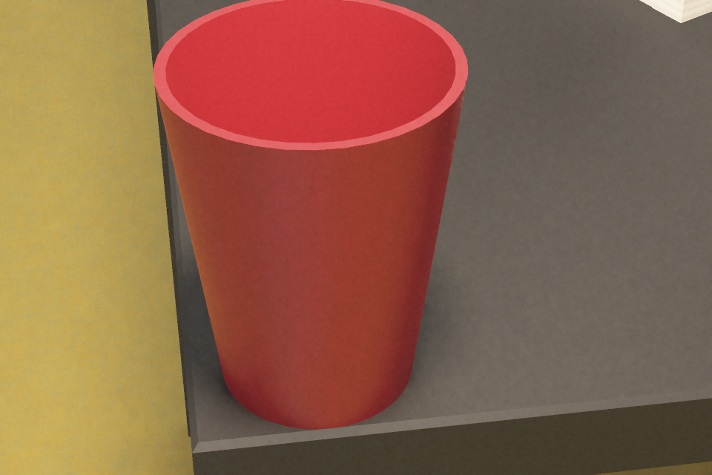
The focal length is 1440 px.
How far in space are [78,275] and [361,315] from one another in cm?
145.0

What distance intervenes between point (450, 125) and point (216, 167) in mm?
58

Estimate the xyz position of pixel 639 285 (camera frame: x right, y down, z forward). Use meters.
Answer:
(0.089, 0.015, 0.452)

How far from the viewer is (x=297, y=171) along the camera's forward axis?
336 millimetres

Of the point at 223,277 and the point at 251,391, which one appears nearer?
the point at 223,277

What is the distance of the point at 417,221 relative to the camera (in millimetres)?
363

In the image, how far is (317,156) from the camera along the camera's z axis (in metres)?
0.333

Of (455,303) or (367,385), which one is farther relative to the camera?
(455,303)

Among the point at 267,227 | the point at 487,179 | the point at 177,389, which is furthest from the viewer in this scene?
the point at 177,389

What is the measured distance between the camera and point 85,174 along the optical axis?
6.441 feet

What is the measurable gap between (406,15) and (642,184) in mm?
147

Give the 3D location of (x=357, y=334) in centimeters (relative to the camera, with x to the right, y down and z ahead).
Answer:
(0.0, 2.5, 37.7)

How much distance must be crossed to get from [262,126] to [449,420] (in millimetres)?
98

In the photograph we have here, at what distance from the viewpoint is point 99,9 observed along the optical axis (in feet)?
7.722

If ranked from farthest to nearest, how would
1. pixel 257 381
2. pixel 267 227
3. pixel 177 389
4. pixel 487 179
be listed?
pixel 177 389 > pixel 487 179 > pixel 257 381 > pixel 267 227

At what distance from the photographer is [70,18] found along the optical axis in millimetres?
2327

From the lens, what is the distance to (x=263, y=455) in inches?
15.74

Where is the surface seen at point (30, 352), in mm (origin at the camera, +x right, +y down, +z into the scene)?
(-377, 133, 1665)

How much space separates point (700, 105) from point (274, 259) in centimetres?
24.3

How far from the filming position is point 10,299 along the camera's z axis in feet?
5.719

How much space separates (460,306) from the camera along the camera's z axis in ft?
1.455

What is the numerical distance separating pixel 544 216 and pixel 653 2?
0.533 feet
